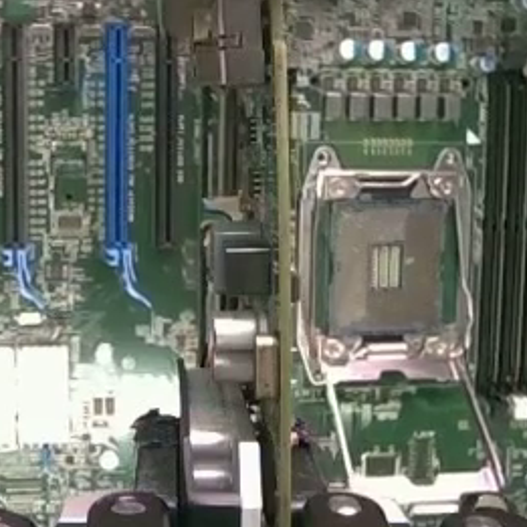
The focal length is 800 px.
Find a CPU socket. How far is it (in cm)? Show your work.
Location: (382, 235)
Edge pixels: (383, 170), (383, 372)
Size in pixels = 372 - 170 = 202 px
Real size ≈ 8.6 cm
Distance from the camera = focal length × real size / size in pixels = 800 × 8.6 / 202 = 34.1 cm
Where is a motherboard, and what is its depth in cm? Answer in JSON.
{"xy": [33, 154], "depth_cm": 32.5}
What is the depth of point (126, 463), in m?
0.339
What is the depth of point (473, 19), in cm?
33.9
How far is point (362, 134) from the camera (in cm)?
33.8
